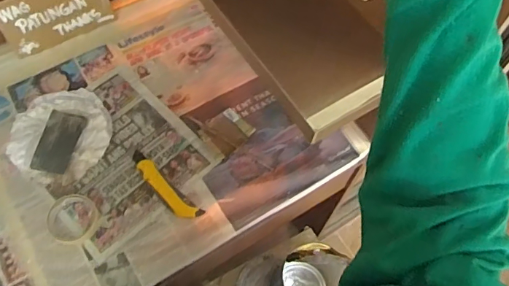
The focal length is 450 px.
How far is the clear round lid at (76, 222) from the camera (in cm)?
80.3
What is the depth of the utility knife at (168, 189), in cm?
83.3
